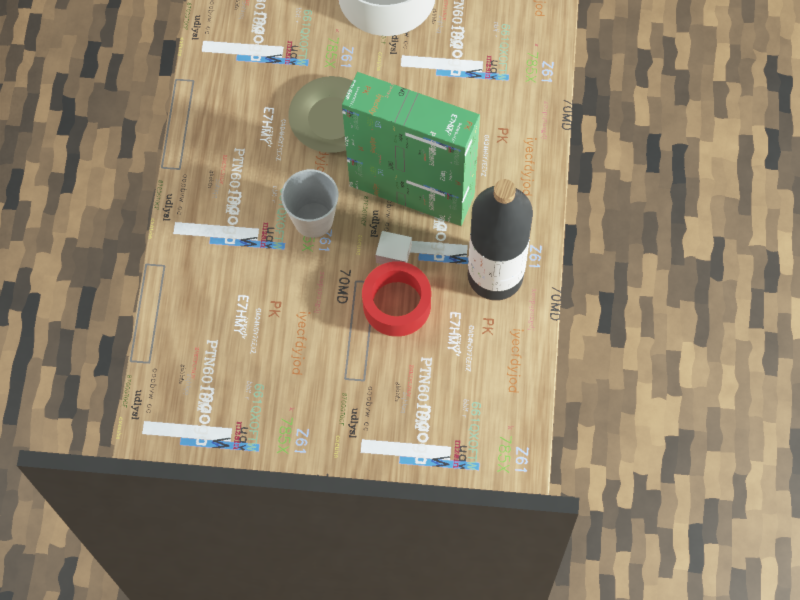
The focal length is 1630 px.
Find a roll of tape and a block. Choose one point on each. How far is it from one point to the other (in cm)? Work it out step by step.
Roll of tape: pixel (392, 276), depth ≈ 253.4 cm
Block: pixel (393, 248), depth ≈ 254.4 cm
Difference across the image ≈ 4.4 cm
Depth difference = 254.4 − 253.4 = 1.0 cm
Straight-line distance = √(difference across the image² + depth difference²) = √(4.4² + 1.0²) = 4.5 cm
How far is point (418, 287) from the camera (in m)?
2.524
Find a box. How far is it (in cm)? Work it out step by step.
Location: (410, 148)
Edge pixels: (344, 126), (475, 171)
Size in pixels = √((475 − 344)² + (171 − 126)²) = 139 px
Real size ≈ 21.1 cm
Depth = focal length × real size / size in pixels = 1630 × 21.1 / 139 = 247.4 cm
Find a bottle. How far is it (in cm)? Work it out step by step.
Location: (499, 240)
Edge pixels: (470, 236), (528, 243)
Size in pixels = √((528 − 470)² + (243 − 236)²) = 58 px
Real size ≈ 8.5 cm
Depth = focal length × real size / size in pixels = 1630 × 8.5 / 58 = 238.9 cm
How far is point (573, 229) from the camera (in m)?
3.458
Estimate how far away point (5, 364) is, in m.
3.363
